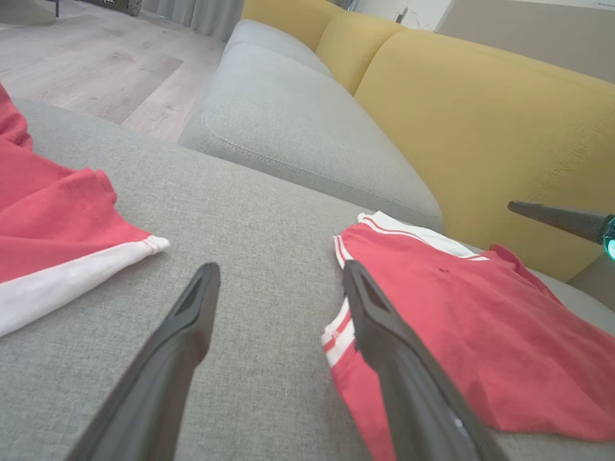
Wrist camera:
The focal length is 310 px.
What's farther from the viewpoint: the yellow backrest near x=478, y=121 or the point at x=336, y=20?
The point at x=336, y=20
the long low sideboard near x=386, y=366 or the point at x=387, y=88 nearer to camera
Can't see any long low sideboard
